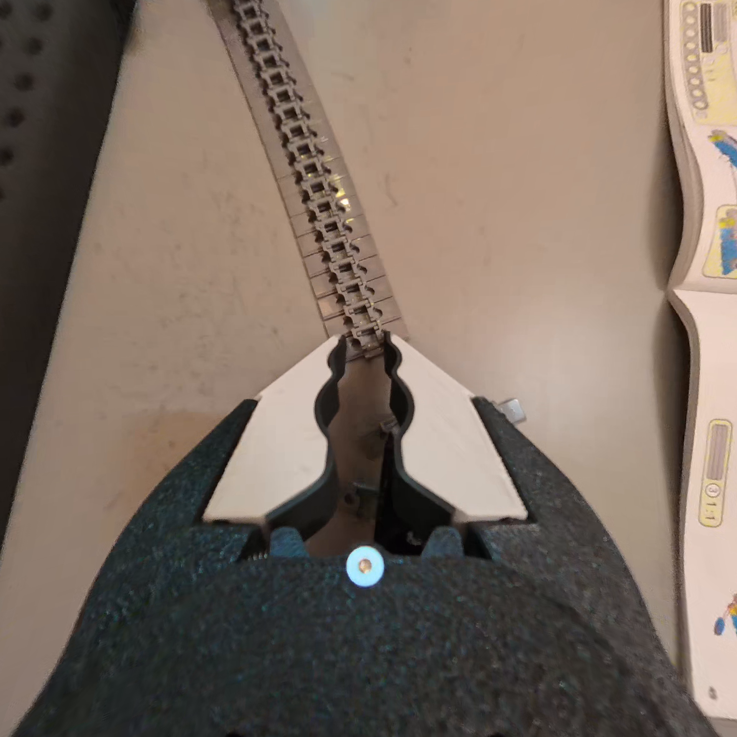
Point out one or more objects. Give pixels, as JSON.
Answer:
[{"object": "chain", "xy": [319, 191]}]

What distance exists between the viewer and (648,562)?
0.457 feet

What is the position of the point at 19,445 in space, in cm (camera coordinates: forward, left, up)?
(15.5, 17.5, -3.9)

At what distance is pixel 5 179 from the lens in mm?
156

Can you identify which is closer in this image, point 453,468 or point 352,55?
point 453,468

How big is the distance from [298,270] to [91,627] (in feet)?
0.49

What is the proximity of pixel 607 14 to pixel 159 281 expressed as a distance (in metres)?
0.29

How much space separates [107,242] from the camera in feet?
0.56

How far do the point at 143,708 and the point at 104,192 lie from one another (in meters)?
0.23

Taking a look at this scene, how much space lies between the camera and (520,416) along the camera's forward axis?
0.490ft

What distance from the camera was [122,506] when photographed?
152 mm

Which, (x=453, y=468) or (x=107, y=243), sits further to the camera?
(x=107, y=243)

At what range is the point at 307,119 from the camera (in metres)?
0.17

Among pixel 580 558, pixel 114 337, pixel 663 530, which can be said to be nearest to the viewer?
pixel 580 558

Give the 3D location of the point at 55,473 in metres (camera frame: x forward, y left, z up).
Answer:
(0.155, 0.157, -0.053)

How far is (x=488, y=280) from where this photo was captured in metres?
0.16

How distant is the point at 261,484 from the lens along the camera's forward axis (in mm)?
69

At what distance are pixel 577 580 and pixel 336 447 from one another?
4.42 inches
